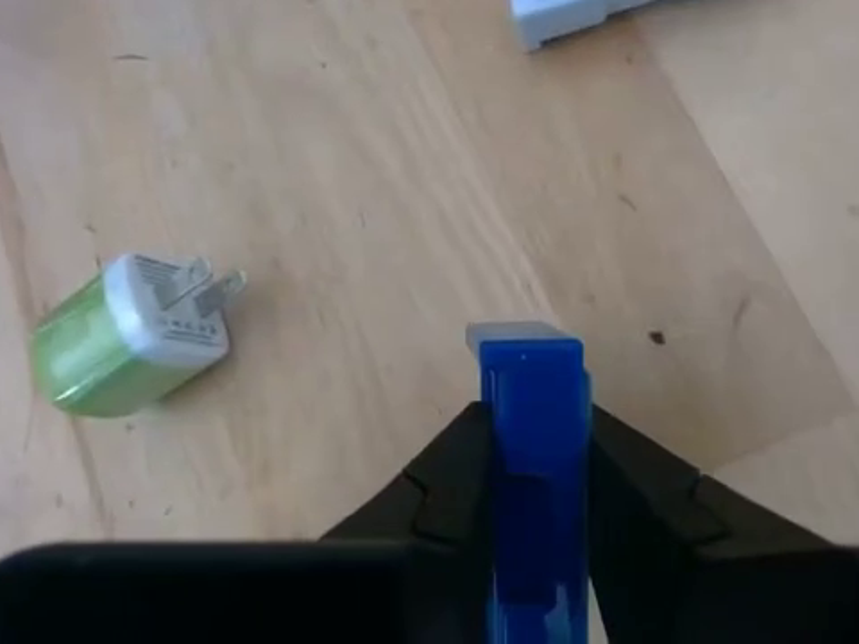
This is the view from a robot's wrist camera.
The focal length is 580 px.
Which side of the green-and-white plug adapter is the midpoint between the green-and-white plug adapter and the small blue flat block at x=528, y=446, right or left? Answer: right
If a vertical crop line were drawn between the small blue flat block at x=528, y=446 and the green-and-white plug adapter, which side, right or left, should you keep to retain the green-and-white plug adapter? Answer: left
Sweeping your gaze down the frame from its upper edge, which would you notice first, the green-and-white plug adapter or the small blue flat block at x=528, y=446? Answer: the green-and-white plug adapter
With equal real widths, which would appear narrower in the image: the green-and-white plug adapter or the small blue flat block at x=528, y=446? Answer: the green-and-white plug adapter
